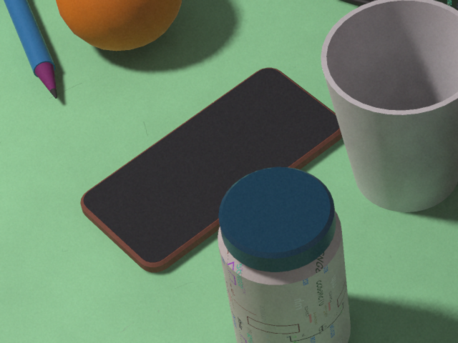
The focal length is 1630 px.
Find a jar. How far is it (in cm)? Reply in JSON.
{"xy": [283, 259], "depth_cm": 77.0}
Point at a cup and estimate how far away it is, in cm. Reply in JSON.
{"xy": [401, 76], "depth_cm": 91.9}
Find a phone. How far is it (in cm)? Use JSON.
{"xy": [204, 166], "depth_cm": 94.1}
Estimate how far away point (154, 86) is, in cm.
99.7
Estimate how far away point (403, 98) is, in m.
0.930
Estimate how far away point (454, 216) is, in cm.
90.8
